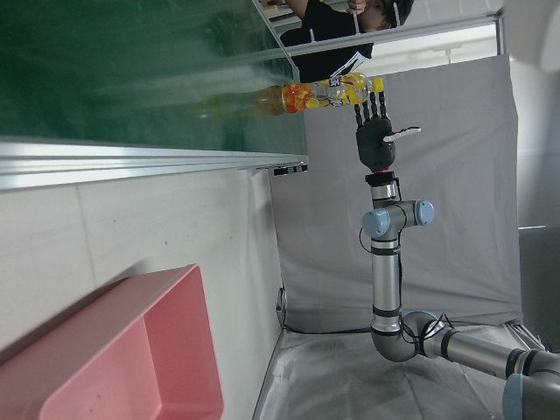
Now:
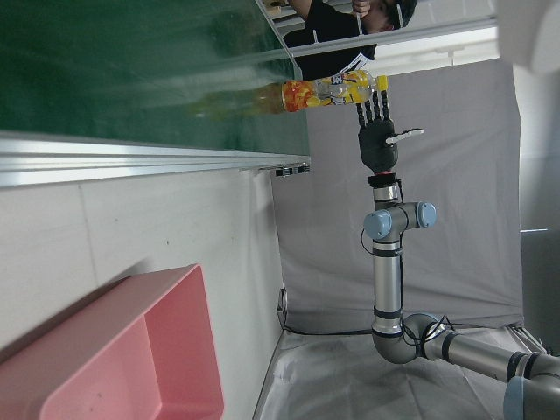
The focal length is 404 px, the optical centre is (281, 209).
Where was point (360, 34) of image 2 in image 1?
[357, 33]
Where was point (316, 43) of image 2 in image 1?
[313, 42]
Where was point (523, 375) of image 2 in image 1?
[522, 372]
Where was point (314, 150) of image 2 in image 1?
[312, 149]
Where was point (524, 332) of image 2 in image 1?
[523, 328]
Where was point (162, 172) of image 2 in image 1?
[159, 173]
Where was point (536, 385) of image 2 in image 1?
[535, 382]
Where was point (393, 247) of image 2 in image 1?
[391, 245]
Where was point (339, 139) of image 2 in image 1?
[336, 138]
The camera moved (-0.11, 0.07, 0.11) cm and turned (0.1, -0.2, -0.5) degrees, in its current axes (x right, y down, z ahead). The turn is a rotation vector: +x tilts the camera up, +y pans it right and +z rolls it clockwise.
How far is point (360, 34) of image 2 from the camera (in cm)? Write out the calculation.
Match in image 1: (357, 33)
Lens distortion: small
With the camera's turn undone = (357, 33) rotated by (-0.1, 0.2, 0.5) degrees = (360, 34)
Shift in x = 360 - 360 = 0 px, too small to triangulate
Depth ≈ 153.3 cm
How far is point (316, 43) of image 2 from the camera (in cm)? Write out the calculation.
Match in image 1: (313, 42)
Lens distortion: small
With the camera's turn undone = (313, 42) rotated by (-0.1, 0.2, 0.5) degrees = (316, 43)
Shift in x = 316 - 316 = 0 px, too small to triangulate
Depth ≈ 154.3 cm
